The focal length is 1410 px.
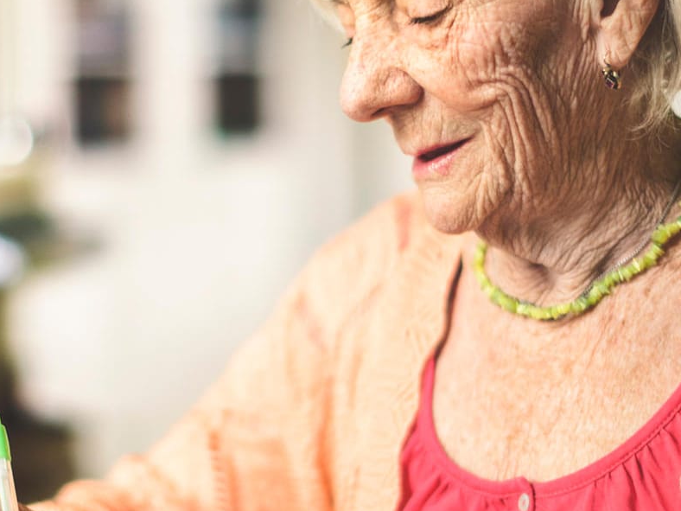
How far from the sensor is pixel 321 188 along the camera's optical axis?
4007 mm

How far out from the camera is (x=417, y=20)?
1.12 m

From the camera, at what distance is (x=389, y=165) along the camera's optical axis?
3.96 meters

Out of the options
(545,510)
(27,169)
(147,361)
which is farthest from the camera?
(147,361)

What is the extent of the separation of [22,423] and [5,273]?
626 millimetres

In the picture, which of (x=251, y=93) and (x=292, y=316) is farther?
(x=251, y=93)

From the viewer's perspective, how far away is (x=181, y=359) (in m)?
3.39

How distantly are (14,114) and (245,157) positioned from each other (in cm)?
105

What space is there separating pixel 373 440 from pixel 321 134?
2799 mm

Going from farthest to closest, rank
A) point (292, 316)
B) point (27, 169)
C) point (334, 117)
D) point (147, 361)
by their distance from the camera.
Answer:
point (334, 117) > point (147, 361) > point (27, 169) > point (292, 316)

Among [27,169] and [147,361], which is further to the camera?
[147,361]

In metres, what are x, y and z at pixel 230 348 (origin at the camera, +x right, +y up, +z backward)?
(-0.27, -0.23, -3.48)

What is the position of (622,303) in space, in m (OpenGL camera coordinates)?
(0.23, -0.04, -1.16)

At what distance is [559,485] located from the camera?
1114 millimetres

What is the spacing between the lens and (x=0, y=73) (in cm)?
303

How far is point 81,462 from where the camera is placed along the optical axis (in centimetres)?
258

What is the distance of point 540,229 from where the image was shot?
1180 millimetres

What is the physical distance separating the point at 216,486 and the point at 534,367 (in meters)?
0.32

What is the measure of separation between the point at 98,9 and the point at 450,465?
2.51m

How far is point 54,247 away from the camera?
2.39m

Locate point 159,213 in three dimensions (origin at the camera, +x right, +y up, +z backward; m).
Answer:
(-0.46, 0.11, -3.59)

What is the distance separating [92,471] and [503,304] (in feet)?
5.11

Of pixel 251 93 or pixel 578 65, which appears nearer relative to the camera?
pixel 578 65
